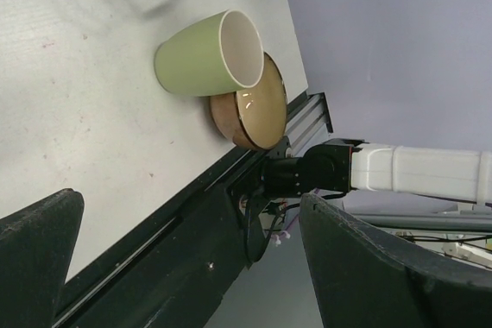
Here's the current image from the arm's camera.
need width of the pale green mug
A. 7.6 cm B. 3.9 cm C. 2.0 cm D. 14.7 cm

A. 7.6 cm

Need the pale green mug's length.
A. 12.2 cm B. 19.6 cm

A. 12.2 cm

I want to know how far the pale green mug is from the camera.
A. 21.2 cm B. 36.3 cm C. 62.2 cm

B. 36.3 cm

